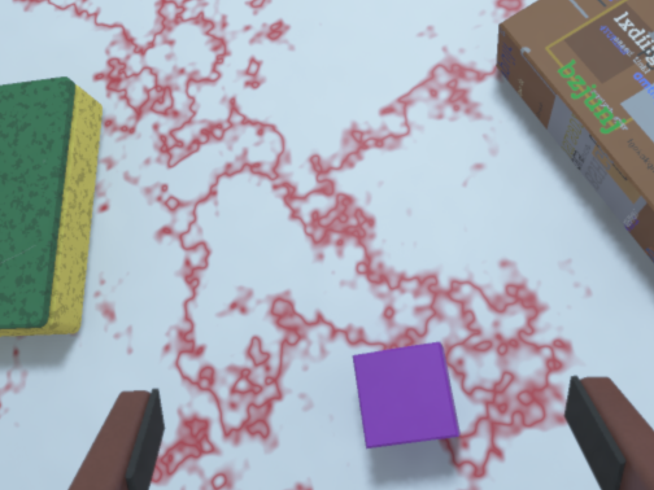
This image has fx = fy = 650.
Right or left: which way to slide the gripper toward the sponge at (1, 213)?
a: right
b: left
b
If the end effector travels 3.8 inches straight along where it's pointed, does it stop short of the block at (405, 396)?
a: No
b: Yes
a
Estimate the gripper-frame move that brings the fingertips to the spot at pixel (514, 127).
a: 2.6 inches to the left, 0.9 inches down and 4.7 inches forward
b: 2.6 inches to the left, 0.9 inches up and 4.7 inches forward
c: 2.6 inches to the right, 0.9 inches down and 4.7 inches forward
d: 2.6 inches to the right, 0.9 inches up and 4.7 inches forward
d
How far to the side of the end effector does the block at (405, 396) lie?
0.7 inches to the right
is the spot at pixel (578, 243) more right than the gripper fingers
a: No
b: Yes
b
